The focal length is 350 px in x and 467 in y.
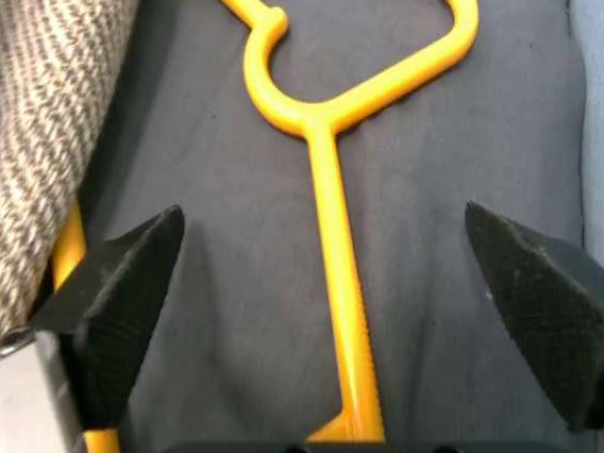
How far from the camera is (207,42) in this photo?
16.3cm

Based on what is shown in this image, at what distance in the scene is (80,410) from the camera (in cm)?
7.0

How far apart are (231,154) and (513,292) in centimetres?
10.6

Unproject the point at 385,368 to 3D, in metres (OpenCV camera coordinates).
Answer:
(0.029, 0.037, 0.122)

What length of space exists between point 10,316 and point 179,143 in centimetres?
7.3

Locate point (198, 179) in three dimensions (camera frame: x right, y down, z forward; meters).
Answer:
(-0.042, -0.015, 0.139)

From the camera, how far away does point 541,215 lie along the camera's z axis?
0.490 ft

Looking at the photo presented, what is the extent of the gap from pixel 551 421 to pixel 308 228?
0.320 ft

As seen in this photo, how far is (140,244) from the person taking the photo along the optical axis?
9.2 centimetres

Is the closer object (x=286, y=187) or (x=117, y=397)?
(x=117, y=397)

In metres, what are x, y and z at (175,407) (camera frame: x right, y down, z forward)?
(-0.043, 0.046, 0.117)

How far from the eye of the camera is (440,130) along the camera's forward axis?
0.512 feet

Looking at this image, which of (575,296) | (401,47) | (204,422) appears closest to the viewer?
(575,296)

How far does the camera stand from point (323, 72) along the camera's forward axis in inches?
6.32

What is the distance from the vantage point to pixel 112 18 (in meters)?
0.141

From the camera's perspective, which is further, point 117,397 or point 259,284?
point 259,284

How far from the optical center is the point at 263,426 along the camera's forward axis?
0.383ft

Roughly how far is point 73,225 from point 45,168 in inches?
0.71

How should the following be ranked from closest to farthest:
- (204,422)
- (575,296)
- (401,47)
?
(575,296)
(204,422)
(401,47)

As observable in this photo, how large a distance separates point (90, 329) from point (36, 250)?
67mm

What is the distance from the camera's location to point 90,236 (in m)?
0.134

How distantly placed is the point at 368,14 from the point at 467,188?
84mm
